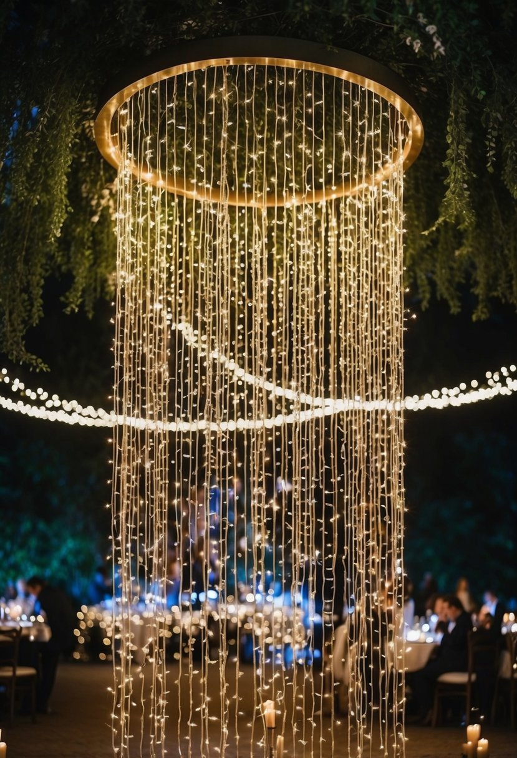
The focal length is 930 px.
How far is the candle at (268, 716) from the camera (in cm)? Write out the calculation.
Endpoints: (269, 700), (269, 729)
Real size ≈ 16.0 cm
Size in the image = 729 - 700 = 29 px
Depth = focal length · real size / size in the image = 930 · 16.0 / 29 = 513.1 cm
